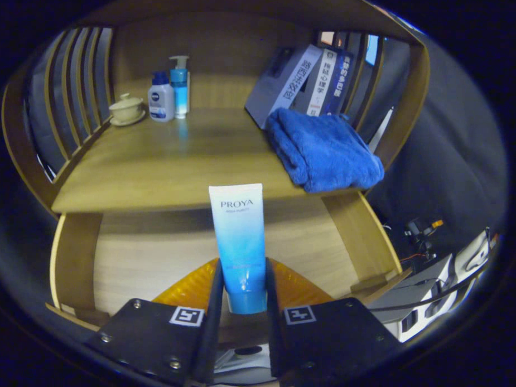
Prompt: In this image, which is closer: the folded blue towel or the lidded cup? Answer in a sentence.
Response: Comparing the folded blue towel and the lidded cup, the smaller distance from the camera belongs to the folded blue towel.

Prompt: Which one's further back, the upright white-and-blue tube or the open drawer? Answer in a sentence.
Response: Between the upright white-and-blue tube and the open drawer, the greater distance from the camera belongs to the open drawer.

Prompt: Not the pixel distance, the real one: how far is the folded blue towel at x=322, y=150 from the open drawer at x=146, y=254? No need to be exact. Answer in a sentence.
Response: The folded blue towel and the open drawer are 13 inches apart.

